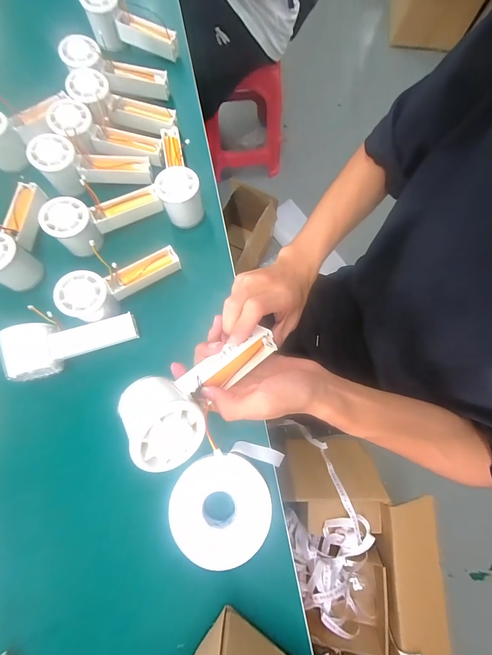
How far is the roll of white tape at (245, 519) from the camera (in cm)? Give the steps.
Opposite edges: (235, 443), (235, 568)
Actual span ≈ 14.8 cm
Span in pixels = 568 - 443 = 125 px
Focal length ≈ 260 px
Depth = focal length · actual span / span in pixels = 260 · 14.8 / 125 = 30.8 cm
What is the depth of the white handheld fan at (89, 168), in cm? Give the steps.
Opposite edges: (26, 150), (151, 183)
Actual span ≈ 18.5 cm
Span in pixels = √((151 - 26)² + (183 - 150)²) = 129 px
Depth = focal length · actual span / span in pixels = 260 · 18.5 / 129 = 37.3 cm
